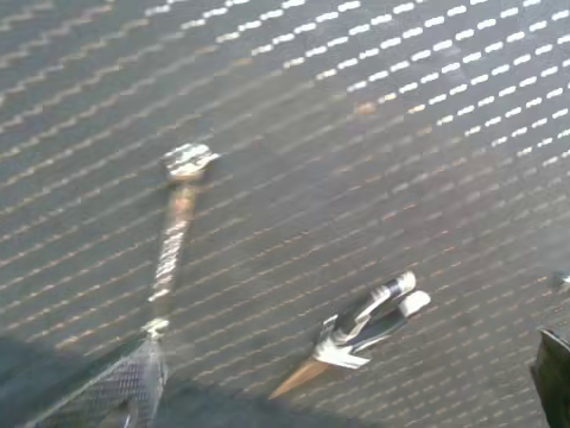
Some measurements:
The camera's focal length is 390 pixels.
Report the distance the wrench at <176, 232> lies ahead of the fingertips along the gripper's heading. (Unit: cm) ~20.8 cm
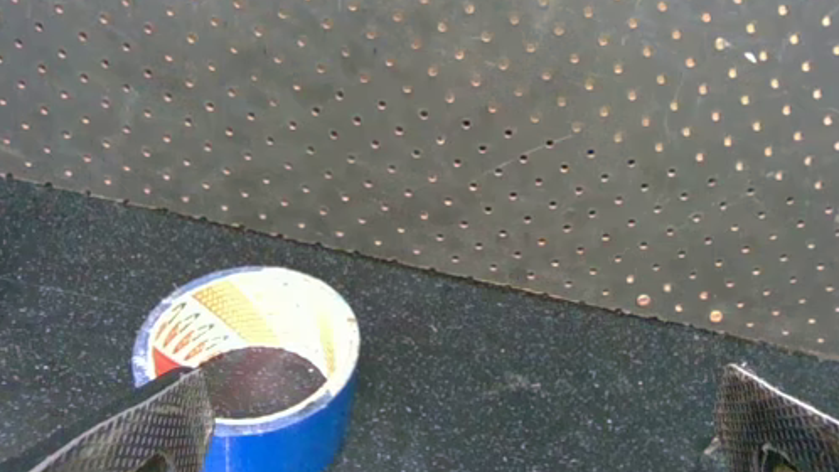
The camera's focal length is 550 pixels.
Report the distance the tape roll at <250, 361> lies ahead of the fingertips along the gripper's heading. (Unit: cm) ~11.8 cm
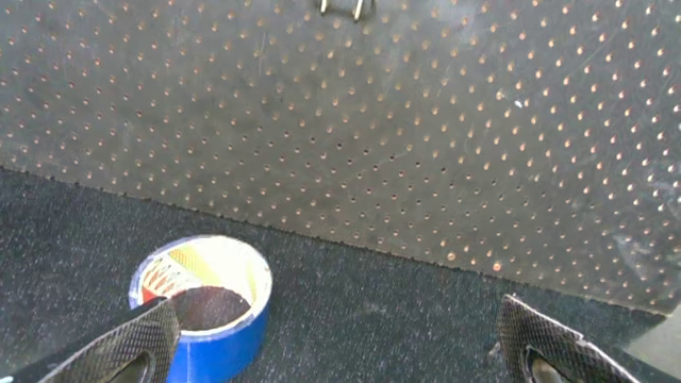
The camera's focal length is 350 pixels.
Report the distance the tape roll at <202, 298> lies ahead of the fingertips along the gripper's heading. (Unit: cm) ~11.5 cm
